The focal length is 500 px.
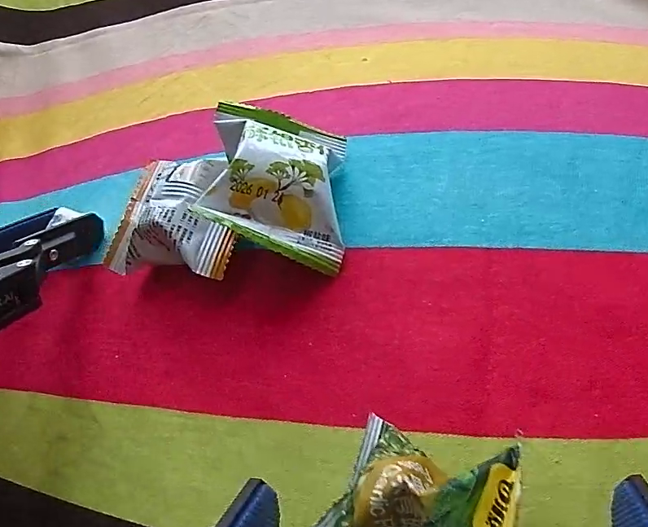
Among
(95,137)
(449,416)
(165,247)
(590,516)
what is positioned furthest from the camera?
(95,137)

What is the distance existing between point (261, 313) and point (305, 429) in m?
0.05

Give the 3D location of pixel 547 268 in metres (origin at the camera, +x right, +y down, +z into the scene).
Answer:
(0.076, 0.000, 0.160)

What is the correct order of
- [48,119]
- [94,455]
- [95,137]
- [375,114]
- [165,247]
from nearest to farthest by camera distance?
[94,455] → [165,247] → [375,114] → [95,137] → [48,119]

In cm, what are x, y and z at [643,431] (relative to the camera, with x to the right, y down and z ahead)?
(9.2, 4.7, 11.8)

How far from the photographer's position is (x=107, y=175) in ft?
0.94

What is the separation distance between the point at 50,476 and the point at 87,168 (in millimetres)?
196

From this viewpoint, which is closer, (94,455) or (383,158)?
(94,455)

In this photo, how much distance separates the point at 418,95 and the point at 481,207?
83mm

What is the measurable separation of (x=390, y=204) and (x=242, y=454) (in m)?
0.11

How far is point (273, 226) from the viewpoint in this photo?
0.18m

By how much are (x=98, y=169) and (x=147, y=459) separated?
0.657ft

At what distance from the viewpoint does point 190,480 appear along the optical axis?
0.514 feet

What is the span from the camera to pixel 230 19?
1.116ft

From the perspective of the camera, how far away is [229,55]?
317 millimetres

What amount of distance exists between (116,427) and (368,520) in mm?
122

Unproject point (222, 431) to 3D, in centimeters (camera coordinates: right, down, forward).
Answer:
(-3.7, 5.5, 16.4)

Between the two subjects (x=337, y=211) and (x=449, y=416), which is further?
(x=337, y=211)

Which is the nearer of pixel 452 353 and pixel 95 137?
pixel 452 353

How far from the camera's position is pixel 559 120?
7.97 inches

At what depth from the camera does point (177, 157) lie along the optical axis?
0.885 ft

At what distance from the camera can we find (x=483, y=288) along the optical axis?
0.536 ft

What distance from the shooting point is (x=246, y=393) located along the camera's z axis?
0.17 m
